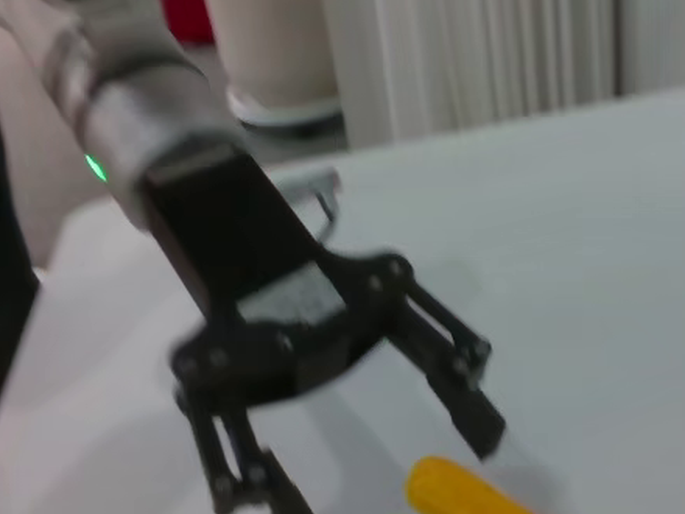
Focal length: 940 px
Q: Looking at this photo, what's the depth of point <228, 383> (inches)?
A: ~11.9 inches
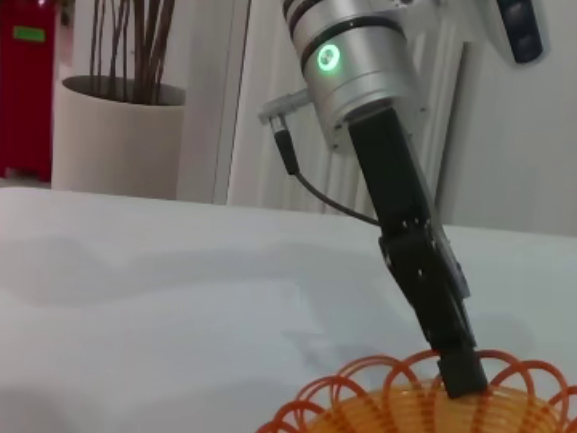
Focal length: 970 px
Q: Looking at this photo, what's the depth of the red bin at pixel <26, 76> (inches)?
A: ~134.9 inches
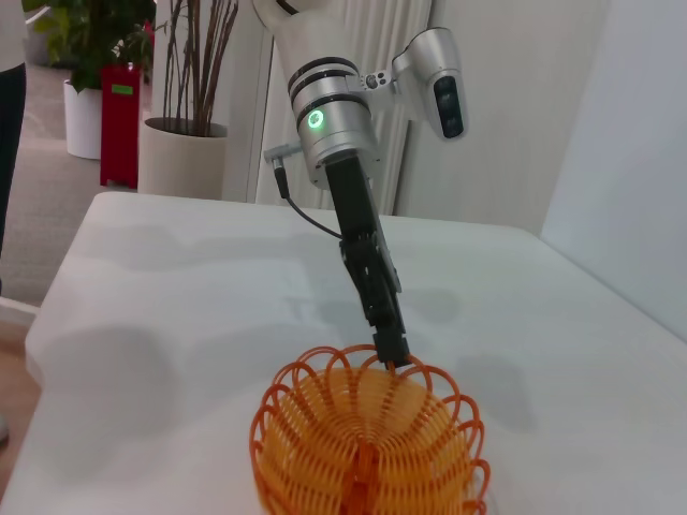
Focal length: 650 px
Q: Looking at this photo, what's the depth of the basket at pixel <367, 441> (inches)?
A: ~15.8 inches
